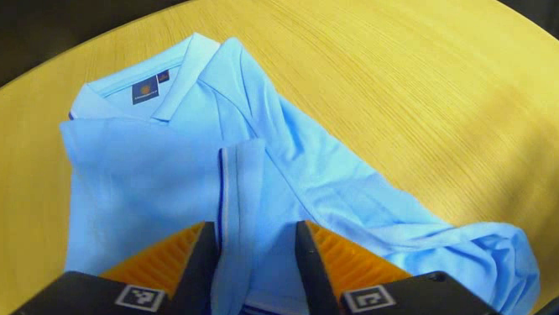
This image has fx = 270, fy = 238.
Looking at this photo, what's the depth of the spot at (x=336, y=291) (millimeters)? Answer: Its depth is about 83mm.
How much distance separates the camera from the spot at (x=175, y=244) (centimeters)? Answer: It's about 11.5cm away.
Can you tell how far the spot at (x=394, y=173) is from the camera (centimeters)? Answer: The depth is 15.9cm.
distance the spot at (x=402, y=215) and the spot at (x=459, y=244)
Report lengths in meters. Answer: Around 0.043m.
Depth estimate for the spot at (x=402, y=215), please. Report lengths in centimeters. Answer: Looks like 13.4cm.
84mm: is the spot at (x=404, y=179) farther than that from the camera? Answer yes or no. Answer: Yes.
